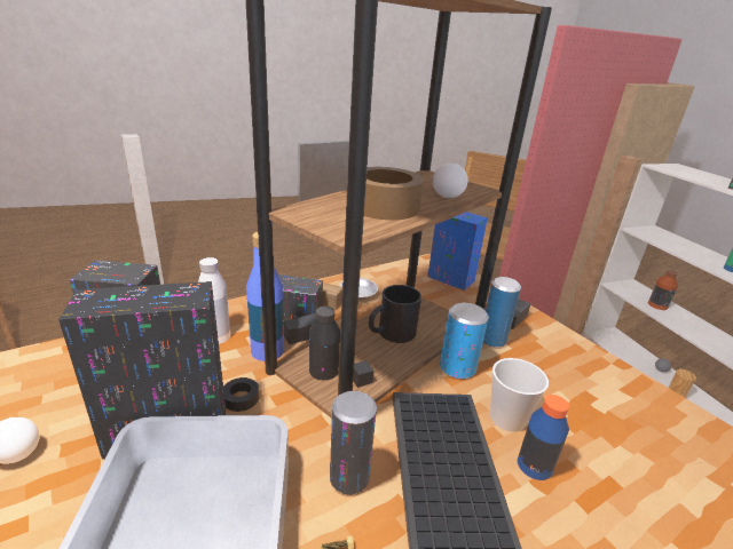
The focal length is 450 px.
Relative to the camera, is the ball @ (450,180) nearer than point (450,255)? True or false? Answer: True
Please report the distance between the lens and the cube @ (362,374). (Unit: meters) Answer in a sentence. Answer: I'd say 0.730 m.
Straight-line distance, the can @ (352,442) to the cube @ (362,374)? (Unit: meters) Answer in a sentence. Answer: I get 0.206 m.
